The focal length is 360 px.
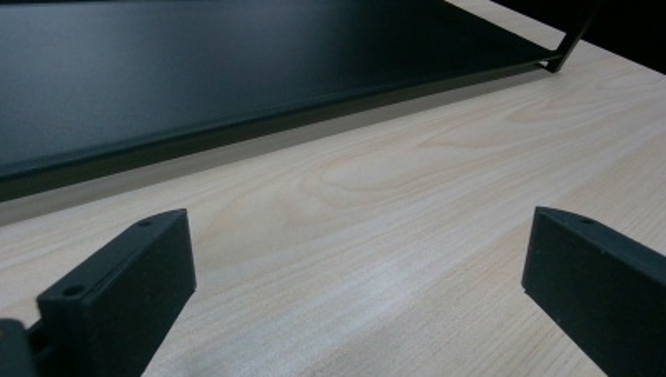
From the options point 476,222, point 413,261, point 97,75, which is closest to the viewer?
point 413,261

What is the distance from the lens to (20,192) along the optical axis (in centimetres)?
19.8

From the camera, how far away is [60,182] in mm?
207

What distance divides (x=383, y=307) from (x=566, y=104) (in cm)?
34.0

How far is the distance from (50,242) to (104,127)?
0.272 ft

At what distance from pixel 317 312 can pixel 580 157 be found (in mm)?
273

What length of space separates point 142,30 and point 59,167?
191 mm

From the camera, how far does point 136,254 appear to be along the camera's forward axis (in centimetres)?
7.0

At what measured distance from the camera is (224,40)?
1.125 feet

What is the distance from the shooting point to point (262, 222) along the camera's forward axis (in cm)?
20.9

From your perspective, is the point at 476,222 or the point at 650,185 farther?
the point at 650,185

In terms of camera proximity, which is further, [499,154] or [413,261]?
[499,154]

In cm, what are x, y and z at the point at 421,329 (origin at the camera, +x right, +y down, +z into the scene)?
(4.3, 6.8, 17.4)

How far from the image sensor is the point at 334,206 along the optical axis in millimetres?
227

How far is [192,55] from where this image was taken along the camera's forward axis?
1.023ft

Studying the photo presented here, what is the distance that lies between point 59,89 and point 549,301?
0.310m

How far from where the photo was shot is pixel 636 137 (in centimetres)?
35.3

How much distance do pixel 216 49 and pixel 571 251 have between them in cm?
32.8

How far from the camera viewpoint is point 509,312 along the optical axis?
0.619 feet

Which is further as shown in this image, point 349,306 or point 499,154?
point 499,154

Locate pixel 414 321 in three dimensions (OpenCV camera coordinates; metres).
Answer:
(0.040, 0.065, 0.177)

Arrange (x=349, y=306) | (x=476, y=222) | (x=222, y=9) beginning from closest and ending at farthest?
(x=349, y=306)
(x=476, y=222)
(x=222, y=9)

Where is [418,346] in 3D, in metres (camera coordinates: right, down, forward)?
(0.040, 0.074, 0.168)
